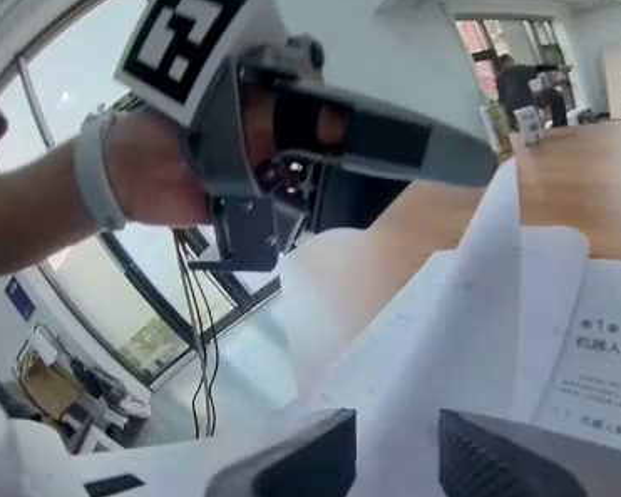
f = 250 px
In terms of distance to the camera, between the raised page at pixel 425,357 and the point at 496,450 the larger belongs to the raised page at pixel 425,357.
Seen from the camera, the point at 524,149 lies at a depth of 507 millimetres.
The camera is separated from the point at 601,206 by 174 millimetres.
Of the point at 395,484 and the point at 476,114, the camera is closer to the point at 395,484.
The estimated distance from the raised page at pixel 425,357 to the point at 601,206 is 291 millimetres.
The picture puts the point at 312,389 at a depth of 232 millimetres.
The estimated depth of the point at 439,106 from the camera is 2741 millimetres.
